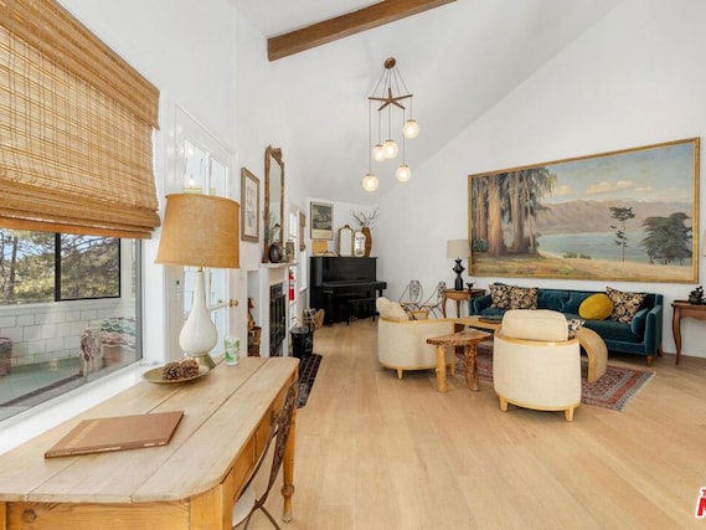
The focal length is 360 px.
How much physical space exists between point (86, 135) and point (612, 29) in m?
6.22

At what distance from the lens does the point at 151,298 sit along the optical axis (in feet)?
5.97

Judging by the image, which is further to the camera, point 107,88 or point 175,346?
point 175,346

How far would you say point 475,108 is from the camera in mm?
5855

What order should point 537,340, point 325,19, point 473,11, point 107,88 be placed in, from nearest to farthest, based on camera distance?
point 107,88
point 537,340
point 325,19
point 473,11

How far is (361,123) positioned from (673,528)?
5.14 meters

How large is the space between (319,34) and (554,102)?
3848mm

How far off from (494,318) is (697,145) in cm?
312

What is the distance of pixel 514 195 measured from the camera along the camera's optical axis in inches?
223

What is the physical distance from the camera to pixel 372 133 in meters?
5.59

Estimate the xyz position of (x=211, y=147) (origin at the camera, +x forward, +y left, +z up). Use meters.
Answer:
(2.48, 0.97, 0.81)

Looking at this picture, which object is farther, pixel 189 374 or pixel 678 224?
pixel 678 224

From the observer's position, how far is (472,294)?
5.75 meters

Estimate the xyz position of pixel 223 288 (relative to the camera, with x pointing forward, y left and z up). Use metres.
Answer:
(2.78, 0.99, -0.18)

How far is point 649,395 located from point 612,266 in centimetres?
216

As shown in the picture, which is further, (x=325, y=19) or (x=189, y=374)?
(x=325, y=19)

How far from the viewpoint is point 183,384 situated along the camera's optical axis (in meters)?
1.40

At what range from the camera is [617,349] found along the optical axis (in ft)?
13.6

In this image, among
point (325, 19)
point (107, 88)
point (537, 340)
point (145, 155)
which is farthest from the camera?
point (325, 19)

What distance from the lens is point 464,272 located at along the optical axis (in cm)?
633

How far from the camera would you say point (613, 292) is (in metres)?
4.57

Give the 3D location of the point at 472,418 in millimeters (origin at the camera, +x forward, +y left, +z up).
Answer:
(2780, -931, -1201)

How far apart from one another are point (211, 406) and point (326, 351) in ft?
11.9
